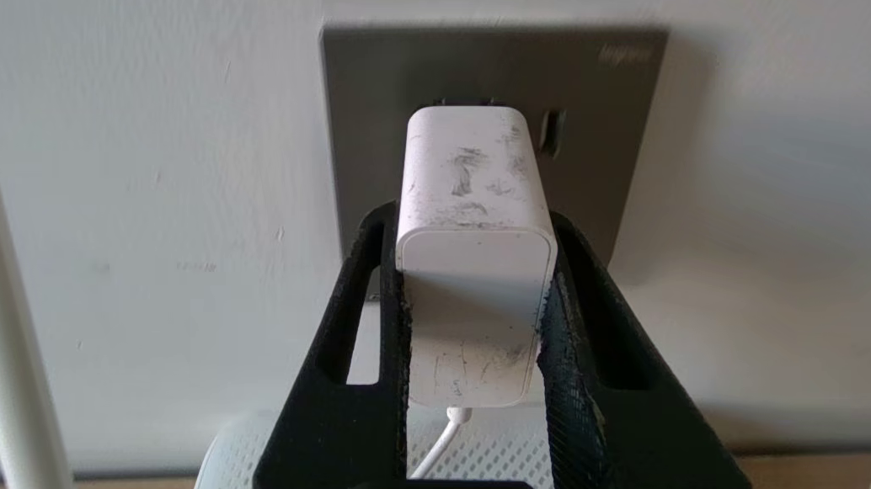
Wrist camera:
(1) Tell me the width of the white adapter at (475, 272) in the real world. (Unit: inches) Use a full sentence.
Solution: Side to side, the width of the white adapter at (475, 272) is about 1.2 in.
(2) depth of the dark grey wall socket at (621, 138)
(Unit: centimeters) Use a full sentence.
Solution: The dark grey wall socket at (621, 138) is at a depth of 15.8 cm.
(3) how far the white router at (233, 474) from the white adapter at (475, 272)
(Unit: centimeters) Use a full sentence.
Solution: The vector from the white router at (233, 474) to the white adapter at (475, 272) has a length of 16.5 cm.
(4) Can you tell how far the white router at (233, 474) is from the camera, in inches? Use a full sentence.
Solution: In camera coordinates, the white router at (233, 474) has a depth of 8.5 in.
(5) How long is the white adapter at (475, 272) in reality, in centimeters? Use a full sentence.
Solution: Lengthwise, the white adapter at (475, 272) comes in at around 7.4 cm.
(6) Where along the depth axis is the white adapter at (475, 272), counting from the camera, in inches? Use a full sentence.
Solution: From where the picture was taken, the white adapter at (475, 272) is about 4.1 in away.
